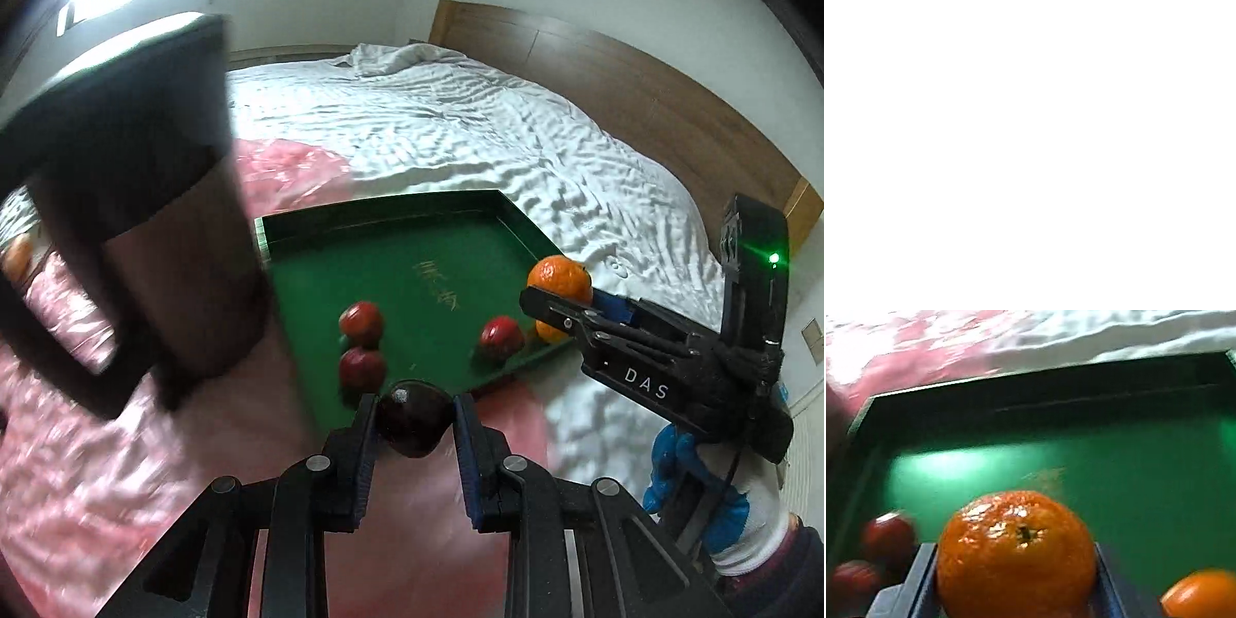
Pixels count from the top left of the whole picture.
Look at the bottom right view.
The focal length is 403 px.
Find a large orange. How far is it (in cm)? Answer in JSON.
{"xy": [1016, 565], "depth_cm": 9.1}
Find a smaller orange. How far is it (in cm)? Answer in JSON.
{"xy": [1209, 600], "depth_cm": 14.3}
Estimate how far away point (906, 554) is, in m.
0.221
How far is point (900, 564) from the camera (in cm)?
22.1
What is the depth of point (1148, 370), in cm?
29.2
